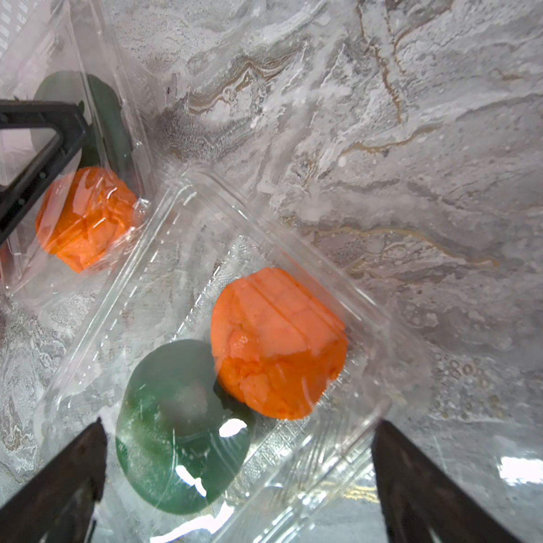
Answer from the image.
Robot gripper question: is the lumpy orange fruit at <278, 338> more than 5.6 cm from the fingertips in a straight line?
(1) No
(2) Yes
(1) No
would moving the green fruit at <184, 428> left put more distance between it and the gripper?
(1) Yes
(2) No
(1) Yes
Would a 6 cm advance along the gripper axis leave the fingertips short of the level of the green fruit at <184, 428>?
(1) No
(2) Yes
(1) No
